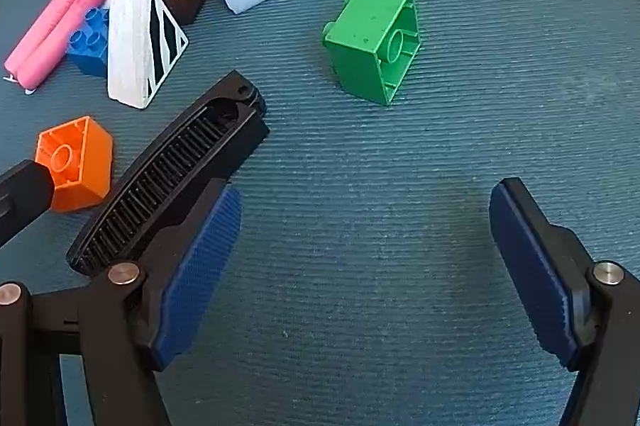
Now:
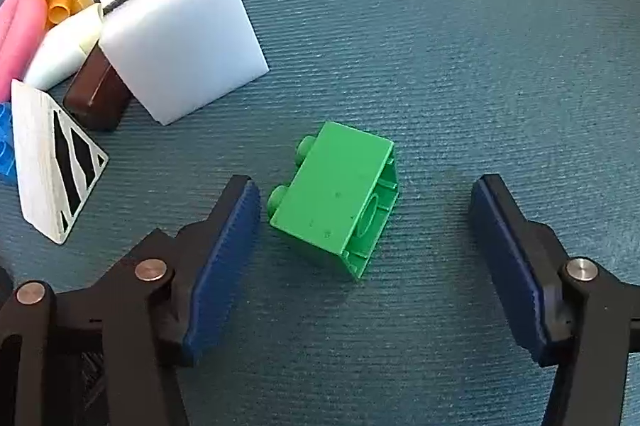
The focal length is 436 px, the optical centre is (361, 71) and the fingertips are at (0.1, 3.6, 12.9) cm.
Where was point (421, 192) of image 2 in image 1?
[438, 44]
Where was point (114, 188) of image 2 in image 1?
[192, 62]
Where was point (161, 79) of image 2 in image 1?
out of view
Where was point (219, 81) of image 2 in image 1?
out of view
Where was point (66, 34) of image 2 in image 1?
out of view
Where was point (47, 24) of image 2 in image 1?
out of view
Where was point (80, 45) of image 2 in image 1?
out of view
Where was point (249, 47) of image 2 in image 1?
out of view
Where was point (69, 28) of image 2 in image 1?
out of view
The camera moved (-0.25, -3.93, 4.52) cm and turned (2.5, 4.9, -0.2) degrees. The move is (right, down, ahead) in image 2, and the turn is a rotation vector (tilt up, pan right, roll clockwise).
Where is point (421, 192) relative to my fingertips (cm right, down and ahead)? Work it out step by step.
Match in image 1: (438, 44)
Lens distortion: small
Without the rotation = (438, 44) rotated by (-2.5, -4.9, 0.2) degrees = (400, 63)
Parallax in y = 63 − 192 = -129 px
Pixels from centre = 63 − 71 = -8 px
Depth = (focal length × move down − pixels from centre × move ahead) / parallax = (436 × (-3.93) − (-8) × 4.52) / (-129) = (-1713.48 − (-36.16)) / (-129) = -1677.32 / (-129) = 13.0 cm
Right of the camera = (x − centre x) × depth / focal length = (421 − 361) × 13.0 / 436 = 1.8 cm
Down from the camera = (y − centre y) × depth / focal length = (192 − 71) × 13.0 / 436 = 3.6 cm
Offset = (right, down, depth) − fingertips = (1.8, 3.6, 13.0) − (0.1, 3.6, 12.9) = (1.7, 0.0, 0.1) cm
If I closed now, would that point be between the fingertips? yes
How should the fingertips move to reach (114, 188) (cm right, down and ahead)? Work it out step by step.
Match in image 1: (192, 62)
Lens distortion: too large to triangulate
Depth by eye ≈ 13.8 cm
Right of the camera ≈ -9.1 cm
Down from the camera ≈ 4.3 cm
Offset = (right, down, depth) − fingertips = (-9.1, 4.3, 13.8) − (0.1, 3.6, 12.9) = (-9.2, 0.7, 0.9) cm
If I closed now, would that point be between the fingertips? no
